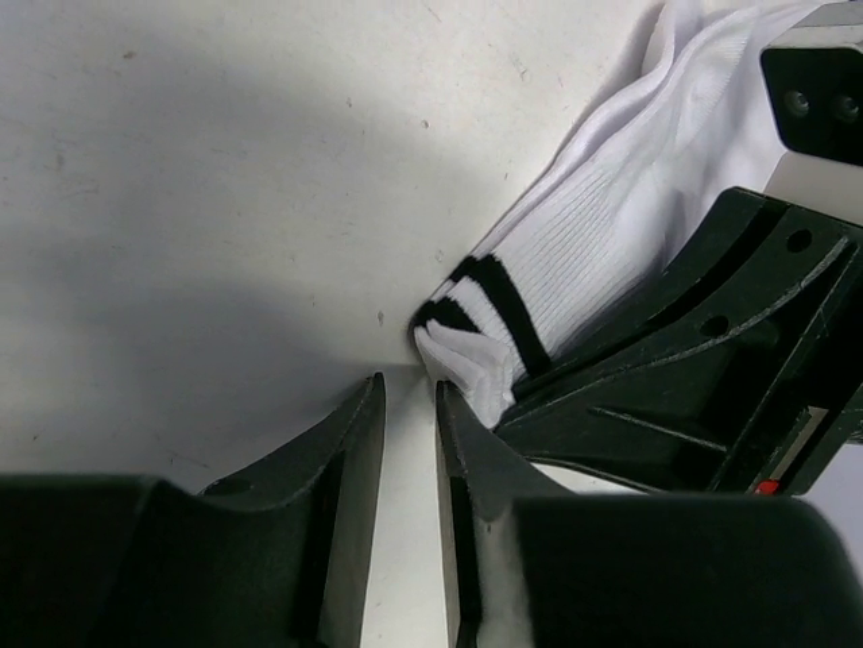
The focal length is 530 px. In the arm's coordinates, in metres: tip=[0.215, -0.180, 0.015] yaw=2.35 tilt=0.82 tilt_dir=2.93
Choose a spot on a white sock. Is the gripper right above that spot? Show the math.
White sock: at (688, 134)
Where the gripper would land: (391, 378)
Error right in the image ≈ 0.150 m
Error up in the image ≈ 0.058 m
Image right, in the arm's axes = (cos(yaw), sin(yaw)) = (cos(2.35), sin(2.35)) = (-0.703, 0.711)
Image up, in the arm's axes = (-sin(yaw), cos(yaw)) = (-0.711, -0.703)
Move = error right × image right + error up × image up = 0.150 × (-0.703, 0.711) + 0.058 × (-0.711, -0.703) = (-0.147, 0.066) m
New position = tip + move = (0.215, -0.180) + (-0.147, 0.066) = (0.068, -0.114) m
Length of the move = √((-0.147)² + 0.066²) = 0.161 m
Lined up (within 0.02 m)? 0.161 ≥ 0.02, so no
